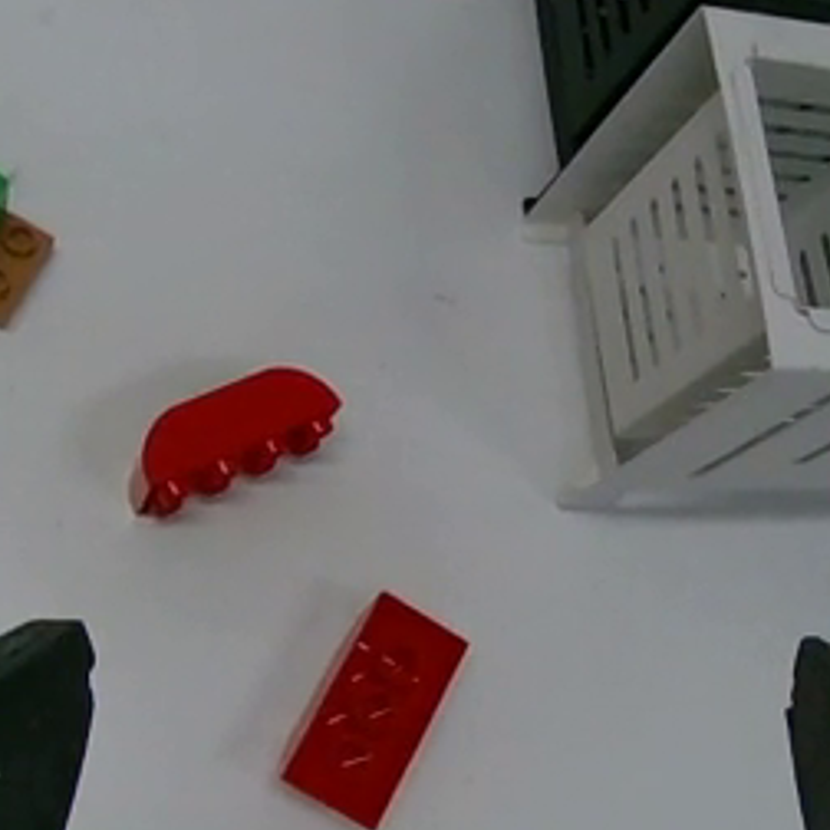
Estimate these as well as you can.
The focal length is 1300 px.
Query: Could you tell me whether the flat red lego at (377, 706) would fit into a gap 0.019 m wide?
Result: No
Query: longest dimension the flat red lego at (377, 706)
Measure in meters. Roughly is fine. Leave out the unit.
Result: 0.06
